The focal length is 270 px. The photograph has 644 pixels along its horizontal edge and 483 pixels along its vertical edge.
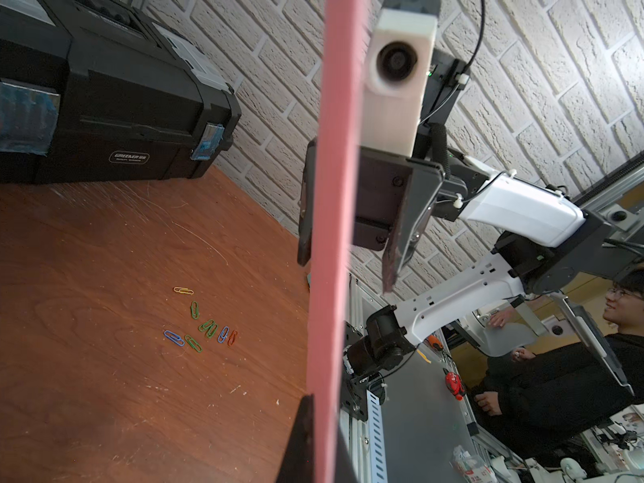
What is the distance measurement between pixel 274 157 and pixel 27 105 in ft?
1.502

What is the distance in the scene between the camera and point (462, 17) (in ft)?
1.721

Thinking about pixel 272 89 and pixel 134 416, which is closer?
pixel 134 416

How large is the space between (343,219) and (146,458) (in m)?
0.327

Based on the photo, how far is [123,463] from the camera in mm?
240

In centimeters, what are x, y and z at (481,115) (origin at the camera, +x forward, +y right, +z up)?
(59.5, 34.1, 25.3)

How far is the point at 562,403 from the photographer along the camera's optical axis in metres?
0.902

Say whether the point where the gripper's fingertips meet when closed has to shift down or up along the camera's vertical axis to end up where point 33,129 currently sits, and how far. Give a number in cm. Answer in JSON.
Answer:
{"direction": "up", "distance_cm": 15.8}

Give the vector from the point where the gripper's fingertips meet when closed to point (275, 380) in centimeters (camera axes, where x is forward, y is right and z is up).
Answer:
(31.3, -6.9, -14.5)

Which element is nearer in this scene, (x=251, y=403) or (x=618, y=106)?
(x=251, y=403)

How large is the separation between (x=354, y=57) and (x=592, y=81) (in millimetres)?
773

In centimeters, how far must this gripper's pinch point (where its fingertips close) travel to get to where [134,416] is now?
27.8

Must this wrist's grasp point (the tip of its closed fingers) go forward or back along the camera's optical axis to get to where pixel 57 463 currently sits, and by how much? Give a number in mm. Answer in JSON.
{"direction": "forward", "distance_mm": 119}

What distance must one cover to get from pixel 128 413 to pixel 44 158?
28.4 centimetres

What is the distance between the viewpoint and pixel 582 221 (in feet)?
1.135

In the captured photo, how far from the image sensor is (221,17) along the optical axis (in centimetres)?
56.9

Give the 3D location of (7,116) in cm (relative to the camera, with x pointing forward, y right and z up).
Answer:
(24.9, -29.2, 10.9)

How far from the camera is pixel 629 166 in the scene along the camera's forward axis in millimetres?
612

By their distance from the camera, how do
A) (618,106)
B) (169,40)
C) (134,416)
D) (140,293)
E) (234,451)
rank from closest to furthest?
(134,416), (234,451), (140,293), (169,40), (618,106)

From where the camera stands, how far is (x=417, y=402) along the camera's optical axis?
0.637 meters

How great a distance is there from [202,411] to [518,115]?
76.0 centimetres

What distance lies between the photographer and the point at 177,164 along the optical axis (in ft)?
1.605

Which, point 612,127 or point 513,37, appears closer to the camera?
point 513,37

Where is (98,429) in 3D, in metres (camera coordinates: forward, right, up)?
(0.242, -0.207, -0.162)

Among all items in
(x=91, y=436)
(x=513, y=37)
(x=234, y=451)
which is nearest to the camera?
(x=91, y=436)

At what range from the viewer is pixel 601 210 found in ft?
2.118
